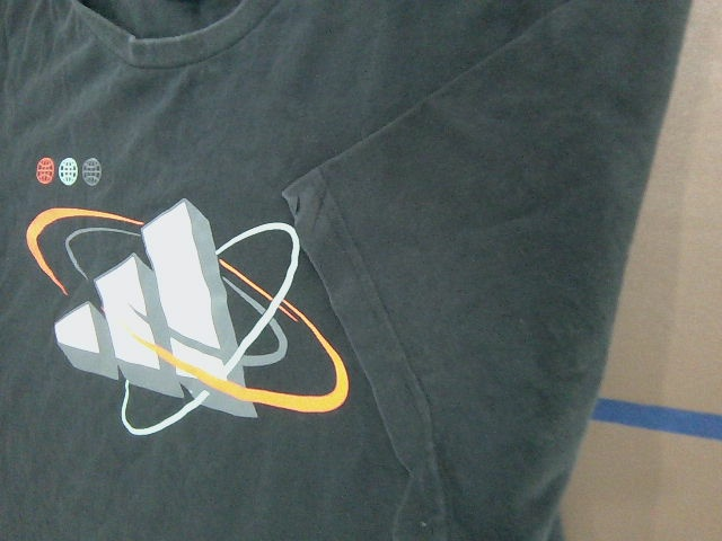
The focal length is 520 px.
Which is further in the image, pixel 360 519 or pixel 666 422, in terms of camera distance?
pixel 360 519

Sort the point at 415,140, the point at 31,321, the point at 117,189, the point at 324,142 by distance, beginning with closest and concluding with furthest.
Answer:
the point at 415,140 < the point at 324,142 < the point at 117,189 < the point at 31,321

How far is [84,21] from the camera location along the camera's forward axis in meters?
0.327

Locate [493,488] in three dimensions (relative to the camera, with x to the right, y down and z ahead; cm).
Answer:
(5.1, 8.5, 20.2)

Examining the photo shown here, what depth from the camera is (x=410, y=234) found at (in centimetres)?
24.2

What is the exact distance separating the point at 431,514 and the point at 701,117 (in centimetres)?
18.5

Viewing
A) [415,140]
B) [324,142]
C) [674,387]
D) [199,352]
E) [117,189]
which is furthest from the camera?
[117,189]

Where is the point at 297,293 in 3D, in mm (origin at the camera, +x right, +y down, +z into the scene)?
(-34, 13, 270)

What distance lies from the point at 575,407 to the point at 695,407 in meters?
0.046

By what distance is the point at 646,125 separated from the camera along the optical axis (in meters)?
0.201

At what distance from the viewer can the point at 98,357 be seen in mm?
330

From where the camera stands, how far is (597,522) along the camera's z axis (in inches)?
8.36

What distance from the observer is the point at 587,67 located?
20.9cm

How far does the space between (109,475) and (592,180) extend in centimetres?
32.0

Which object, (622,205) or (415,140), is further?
(415,140)

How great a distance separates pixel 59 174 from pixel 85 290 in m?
0.080

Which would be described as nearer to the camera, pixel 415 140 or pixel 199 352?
pixel 415 140

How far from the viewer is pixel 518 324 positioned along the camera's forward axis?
0.701 feet

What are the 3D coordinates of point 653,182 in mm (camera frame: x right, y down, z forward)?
(114, -34, 205)

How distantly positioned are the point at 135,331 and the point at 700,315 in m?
0.292

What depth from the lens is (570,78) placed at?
0.212m

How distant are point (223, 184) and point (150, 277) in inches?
3.00

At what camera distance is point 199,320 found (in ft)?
0.972
